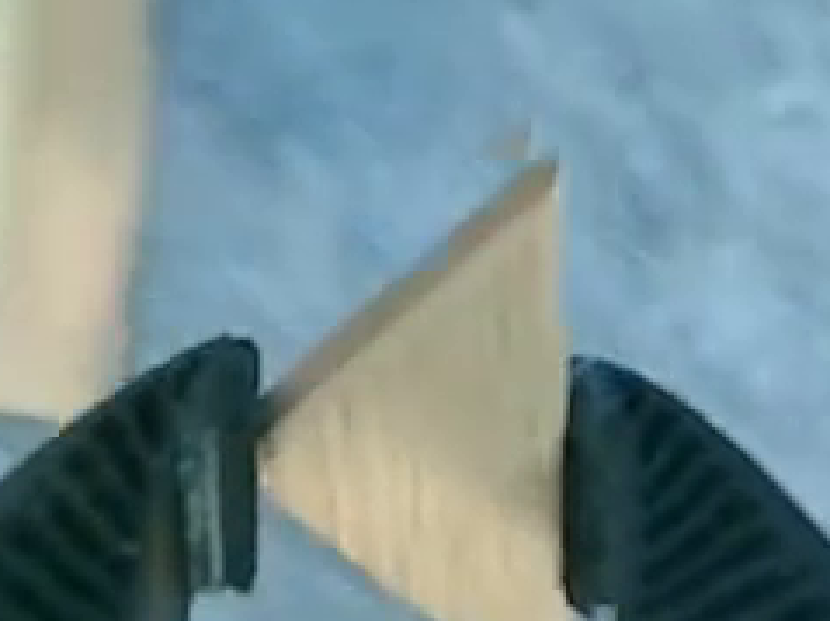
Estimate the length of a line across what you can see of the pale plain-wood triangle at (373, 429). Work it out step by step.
Physical size ≈ 2.2 cm
Edges: (265, 431), (563, 428)
Size in pixels = sqrt((563 - 265)^2 + (431 - 428)^2) = 298 px
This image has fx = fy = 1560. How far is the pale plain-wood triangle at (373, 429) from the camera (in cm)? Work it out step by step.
Depth = focal length * physical size / size in pixels = 1560 * 2.2 / 298 = 11.5 cm
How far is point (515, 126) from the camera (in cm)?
14.8
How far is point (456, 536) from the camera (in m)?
0.115
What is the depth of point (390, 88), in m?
0.147
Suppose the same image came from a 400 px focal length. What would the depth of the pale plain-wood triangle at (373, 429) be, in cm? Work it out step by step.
Depth = focal length * physical size / size in pixels = 400 * 2.2 / 298 = 3.0 cm
